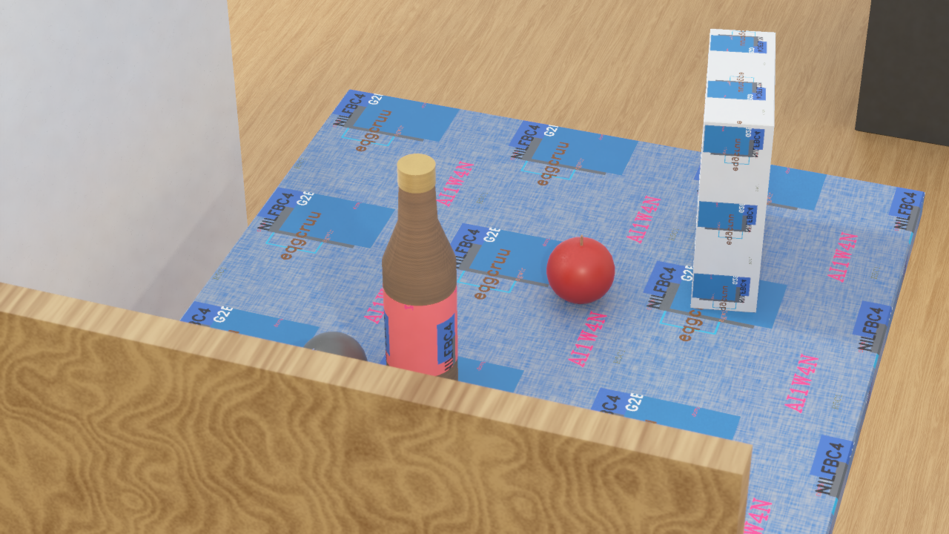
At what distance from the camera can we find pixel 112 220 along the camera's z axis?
6.309 feet

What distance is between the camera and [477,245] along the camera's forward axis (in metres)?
1.861

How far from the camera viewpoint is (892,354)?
3179 mm

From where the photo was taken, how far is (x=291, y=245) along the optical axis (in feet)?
6.114

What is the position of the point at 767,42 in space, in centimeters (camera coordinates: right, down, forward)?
(25.8, -19.7, 176.5)

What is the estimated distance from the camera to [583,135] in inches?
79.08

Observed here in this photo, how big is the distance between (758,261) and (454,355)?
0.289m

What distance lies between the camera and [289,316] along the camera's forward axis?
1778 mm

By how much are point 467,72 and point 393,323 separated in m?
2.284

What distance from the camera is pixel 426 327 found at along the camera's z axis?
161.6cm

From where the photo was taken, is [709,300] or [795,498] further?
[709,300]

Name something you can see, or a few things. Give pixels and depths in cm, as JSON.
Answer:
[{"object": "box", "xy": [734, 170], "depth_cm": 169.0}]

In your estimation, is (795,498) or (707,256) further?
(707,256)

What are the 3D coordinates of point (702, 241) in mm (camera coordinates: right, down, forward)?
(197, -22, 1738)

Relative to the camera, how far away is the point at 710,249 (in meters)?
1.742

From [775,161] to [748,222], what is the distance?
1.928 meters

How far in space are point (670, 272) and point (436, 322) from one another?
0.298 meters

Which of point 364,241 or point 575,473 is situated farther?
point 364,241
